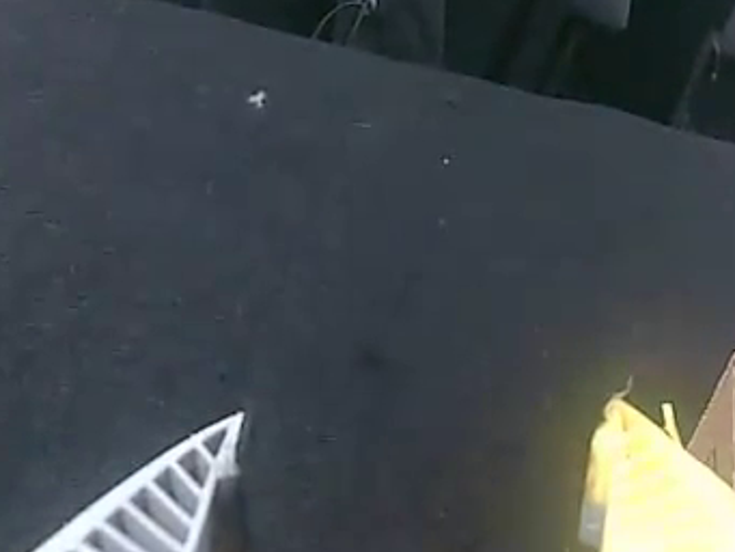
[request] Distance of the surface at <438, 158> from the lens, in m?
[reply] 0.374 m.
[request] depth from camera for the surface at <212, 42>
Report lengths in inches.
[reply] 16.3 in.
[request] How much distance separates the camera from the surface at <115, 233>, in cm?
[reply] 31.2 cm.
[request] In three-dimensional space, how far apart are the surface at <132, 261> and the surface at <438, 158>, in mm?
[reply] 129 mm.
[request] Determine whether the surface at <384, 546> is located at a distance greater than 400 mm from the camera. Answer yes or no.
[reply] No.
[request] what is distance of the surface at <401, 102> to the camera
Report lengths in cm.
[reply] 40.1 cm.
